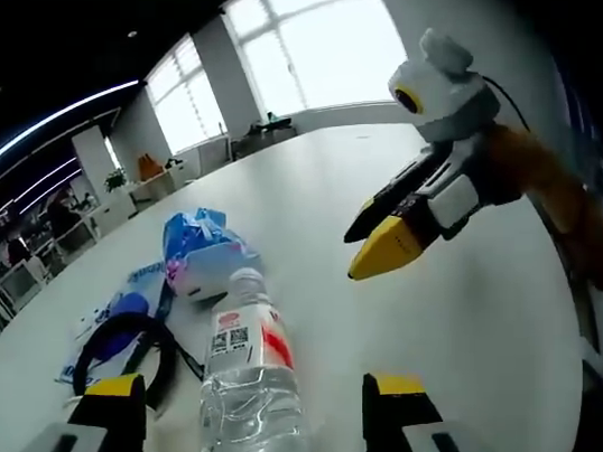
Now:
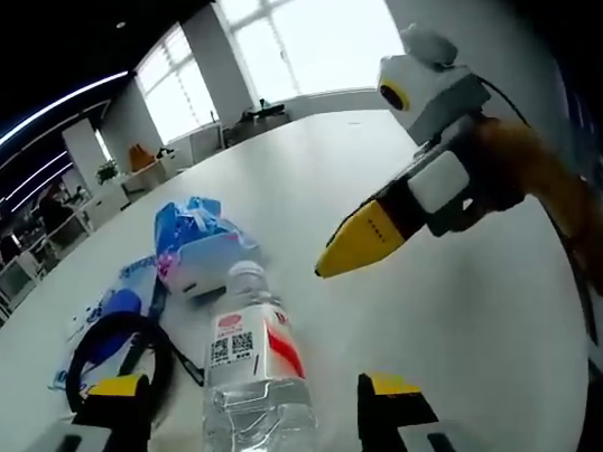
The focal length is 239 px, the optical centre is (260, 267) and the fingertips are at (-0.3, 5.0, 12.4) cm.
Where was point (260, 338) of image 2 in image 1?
[254, 332]
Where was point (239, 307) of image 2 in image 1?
[237, 306]
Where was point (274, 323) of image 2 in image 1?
[268, 321]
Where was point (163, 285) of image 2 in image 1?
[170, 289]
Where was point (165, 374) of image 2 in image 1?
[168, 369]
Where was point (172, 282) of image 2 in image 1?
[178, 286]
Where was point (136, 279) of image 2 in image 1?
[144, 283]
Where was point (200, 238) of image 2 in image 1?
[205, 246]
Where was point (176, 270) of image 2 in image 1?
[183, 275]
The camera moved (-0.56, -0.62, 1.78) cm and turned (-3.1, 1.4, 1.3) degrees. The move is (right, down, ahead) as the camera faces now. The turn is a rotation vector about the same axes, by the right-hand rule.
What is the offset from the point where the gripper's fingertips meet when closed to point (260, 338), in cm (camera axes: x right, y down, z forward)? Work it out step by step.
Same point in image 1: (254, 332)
Lens distortion: small
Corrected for the turn = (254, 332) rotated by (3.1, -1.4, -1.3) degrees = (250, 319)
Disparity in y = 319 - 338 = -19 px
Pixels from centre = 319 - 267 = 52 px
Depth = (focal length × move down - pixels from centre × move ahead) / disparity = (239 × (-0.62) - 52 × 1.78) / (-19) = (-148.18 - 92.56) / (-19) = -240.74 / (-19) = 12.7 cm
Right of the camera = (x - centre x) × depth / focal length = (260 - 260) × 12.7 / 239 = 0.0 cm
Down from the camera = (y - centre y) × depth / focal length = (338 - 267) × 12.7 / 239 = 3.8 cm
From the fingertips = (right, down, depth) - fingertips = (0.0, 3.8, 12.7) - (-0.3, 5.0, 12.4) = (0.3, -1.2, 0.3) cm
Is that point where the fingertips would close? maybe
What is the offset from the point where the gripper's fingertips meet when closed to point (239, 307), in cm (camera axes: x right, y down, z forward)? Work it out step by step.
Same point in image 1: (237, 306)
Lens distortion: small
Corrected for the turn = (237, 306) rotated by (3.1, -1.4, -1.3) degrees = (232, 293)
Disparity in y = 293 - 307 = -14 px
Pixels from centre = 293 - 267 = 26 px
Depth = (focal length × move down - pixels from centre × move ahead) / disparity = (239 × (-0.62) - 26 × 1.78) / (-14) = (-148.18 - 46.28) / (-14) = -194.46 / (-14) = 13.9 cm
Right of the camera = (x - centre x) × depth / focal length = (239 - 260) × 13.9 / 239 = -1.2 cm
Down from the camera = (y - centre y) × depth / focal length = (307 - 267) × 13.9 / 239 = 2.3 cm
From the fingertips = (right, down, depth) - fingertips = (-1.2, 2.3, 13.9) - (-0.3, 5.0, 12.4) = (-0.9, -2.7, 1.5) cm
Is that point where the fingertips would close? no
